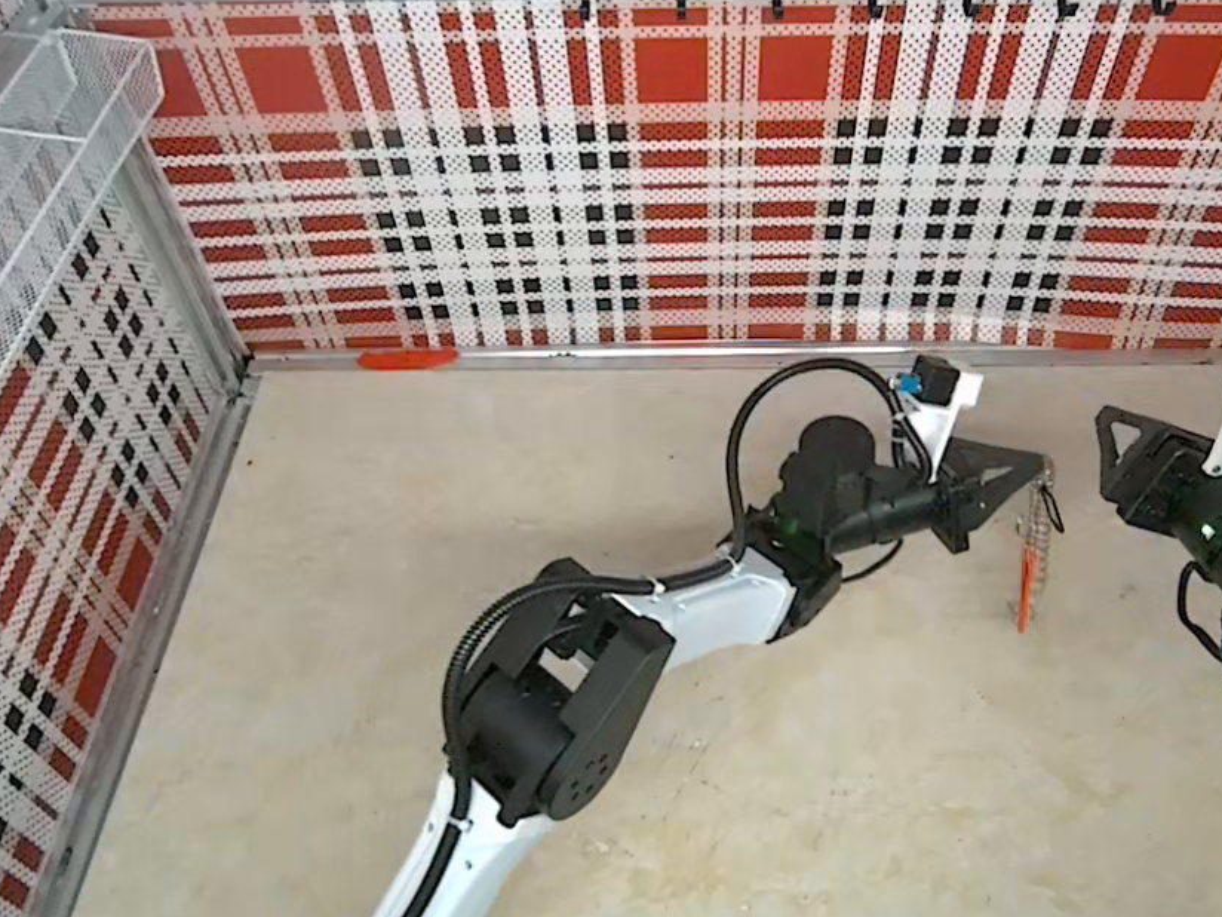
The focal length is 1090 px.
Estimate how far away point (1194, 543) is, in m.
0.710
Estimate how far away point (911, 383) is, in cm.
83.5
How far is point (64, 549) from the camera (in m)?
0.973
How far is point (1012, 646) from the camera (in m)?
0.994
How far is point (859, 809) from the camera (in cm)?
90.6
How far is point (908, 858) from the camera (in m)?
0.876
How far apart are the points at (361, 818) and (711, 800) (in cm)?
29.1
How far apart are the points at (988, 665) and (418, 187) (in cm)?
74.0
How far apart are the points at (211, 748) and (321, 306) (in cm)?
51.7
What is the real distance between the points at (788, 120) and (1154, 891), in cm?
76.1
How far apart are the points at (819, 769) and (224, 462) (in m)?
0.715
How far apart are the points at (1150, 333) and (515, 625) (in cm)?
92.3
